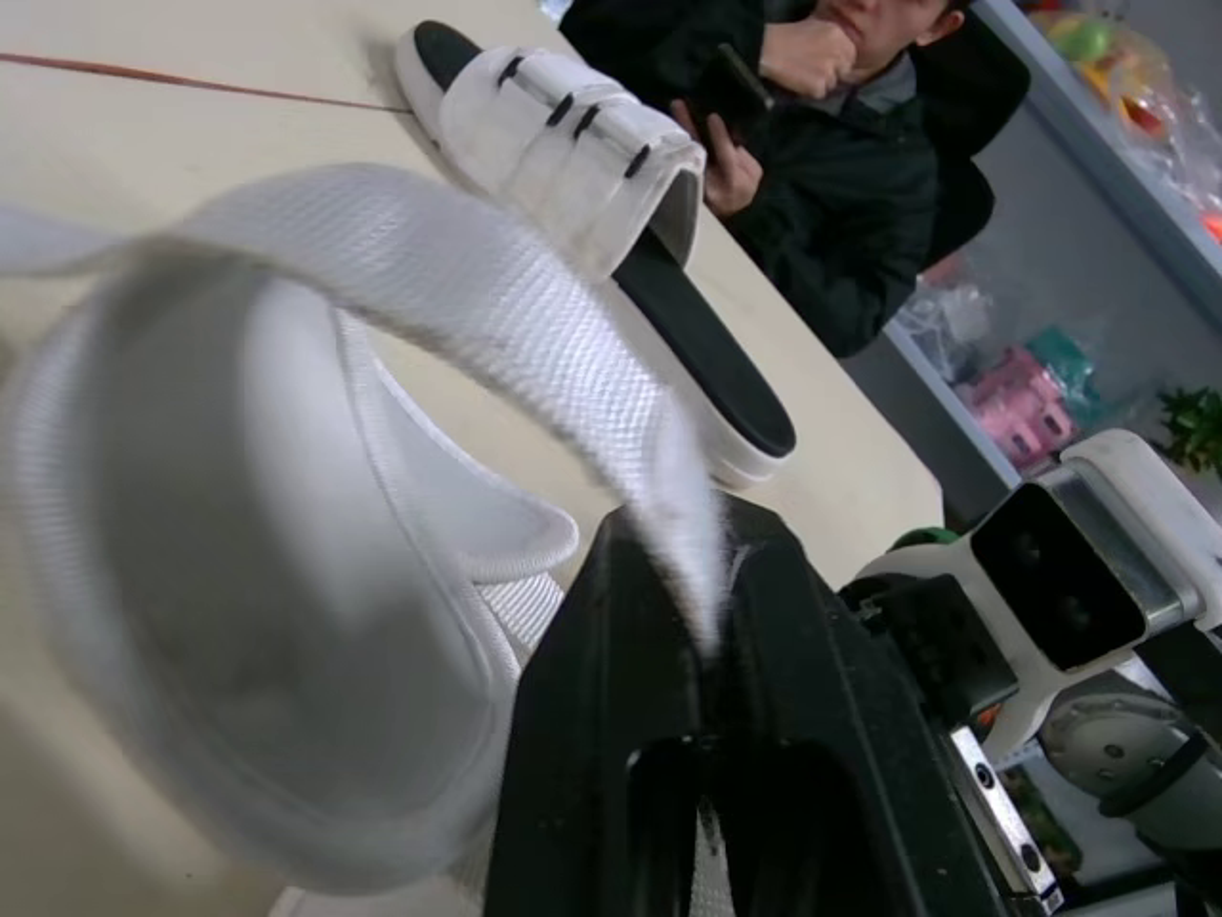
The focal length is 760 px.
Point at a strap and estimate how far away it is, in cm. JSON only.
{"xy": [548, 134], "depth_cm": 33.4}
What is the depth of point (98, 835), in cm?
10.5
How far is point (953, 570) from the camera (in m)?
0.21
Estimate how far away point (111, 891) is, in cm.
10.4
